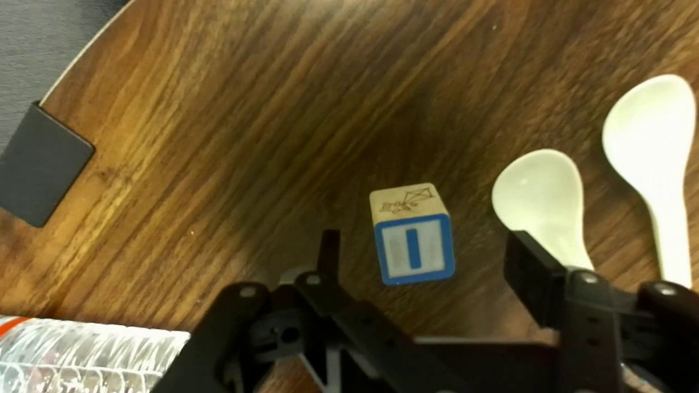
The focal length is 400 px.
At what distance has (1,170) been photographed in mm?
173

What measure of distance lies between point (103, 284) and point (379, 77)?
0.164 meters

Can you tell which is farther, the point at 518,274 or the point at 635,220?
the point at 635,220

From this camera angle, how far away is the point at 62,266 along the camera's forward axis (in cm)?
19.2

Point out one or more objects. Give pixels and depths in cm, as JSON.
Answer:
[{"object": "small wooden letter block", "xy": [415, 249], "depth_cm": 15.4}]

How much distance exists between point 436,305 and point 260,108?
0.421ft

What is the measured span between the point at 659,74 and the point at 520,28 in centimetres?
6.2

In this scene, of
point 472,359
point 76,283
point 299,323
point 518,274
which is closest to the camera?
point 472,359

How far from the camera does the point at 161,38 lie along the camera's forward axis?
15.4 cm

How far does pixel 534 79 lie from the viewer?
0.161 metres

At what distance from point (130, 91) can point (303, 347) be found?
0.402ft

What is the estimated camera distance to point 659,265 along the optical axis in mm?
198

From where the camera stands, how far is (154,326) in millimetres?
205

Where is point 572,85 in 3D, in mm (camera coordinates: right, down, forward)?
(89, -46, 163)

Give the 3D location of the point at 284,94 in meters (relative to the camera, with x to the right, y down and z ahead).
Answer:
(-0.028, -0.042, 0.162)

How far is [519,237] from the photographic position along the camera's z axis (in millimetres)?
153

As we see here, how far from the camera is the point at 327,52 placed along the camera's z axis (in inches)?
6.16

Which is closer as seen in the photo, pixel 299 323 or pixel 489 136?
pixel 299 323
